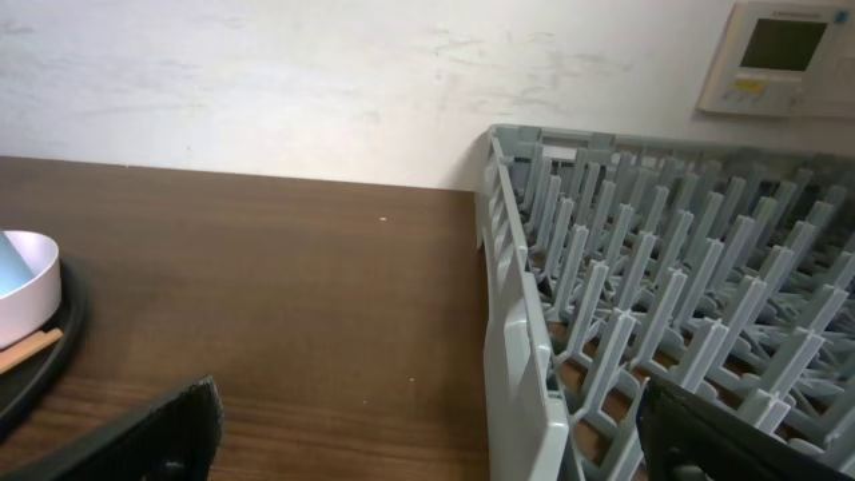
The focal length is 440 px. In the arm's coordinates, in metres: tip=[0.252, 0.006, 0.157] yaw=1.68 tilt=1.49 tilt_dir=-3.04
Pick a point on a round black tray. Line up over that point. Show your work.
Round black tray: pixel (31, 378)
Going straight down, the gripper lands: below the image
Offset right in the image ≈ -0.257 m
Offset up in the image ≈ 0.140 m
Image right, in the arm's axes = (cos(yaw), sin(yaw)) = (cos(1.68), sin(1.68)) = (-0.109, 0.994)
Image up, in the arm's axes = (-sin(yaw), cos(yaw)) = (-0.994, -0.109)
Move = offset right × image right + offset up × image up = -0.257 × (-0.109, 0.994) + 0.140 × (-0.994, -0.109) = (-0.111, -0.271) m
Goal = tip + move = (0.252, 0.006) + (-0.111, -0.271) = (0.141, -0.265) m
Distance to move = √((-0.111)² + (-0.271)²) = 0.293 m
Lined up before the move (within 0.02 m)? 0.293 ≥ 0.02, so no
